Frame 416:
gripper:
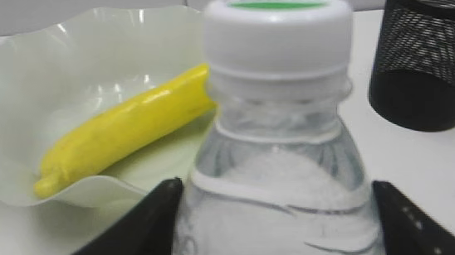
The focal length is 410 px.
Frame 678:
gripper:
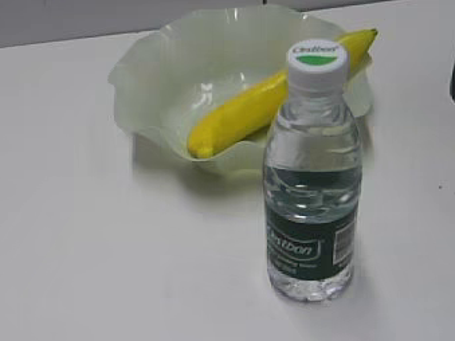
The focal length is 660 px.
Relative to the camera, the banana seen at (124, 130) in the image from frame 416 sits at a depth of 26.2 cm.
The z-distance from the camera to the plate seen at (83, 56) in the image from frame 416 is 33.6 cm.
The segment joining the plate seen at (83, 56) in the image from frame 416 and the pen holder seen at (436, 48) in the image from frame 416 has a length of 27.2 cm.
